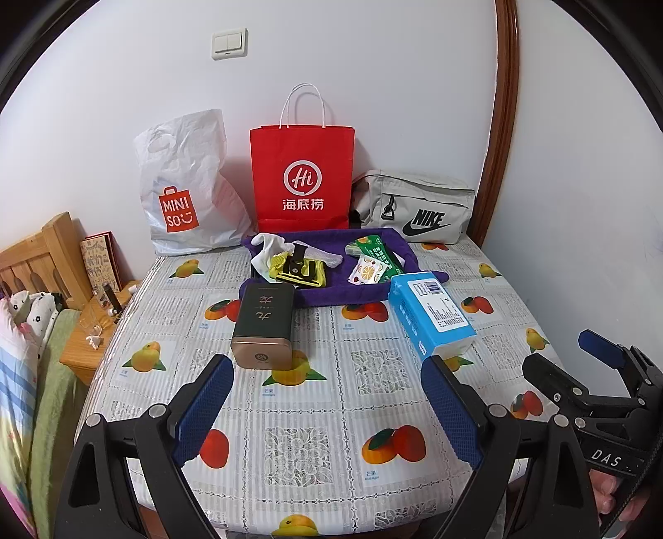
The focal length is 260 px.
Could you work out the distance between the wall near column 373, row 75 and the tin near column 265, row 326? Roughly is fine. Answer: 66 centimetres
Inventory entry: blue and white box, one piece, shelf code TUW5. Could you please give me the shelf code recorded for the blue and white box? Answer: TUW5
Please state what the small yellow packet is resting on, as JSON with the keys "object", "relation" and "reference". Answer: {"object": "yellow packet", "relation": "on", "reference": "purple cloth"}
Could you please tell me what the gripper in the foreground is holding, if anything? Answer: Nothing, it's empty
How far back from the lens is the tissue pack near column 430, row 315? Roughly is fine. Answer: 37 centimetres
depth from camera for the wall near column 373, row 75
Roughly is fine. Answer: 48 centimetres
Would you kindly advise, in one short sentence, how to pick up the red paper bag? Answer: Lift it gently by its white handles, keeping it upright.
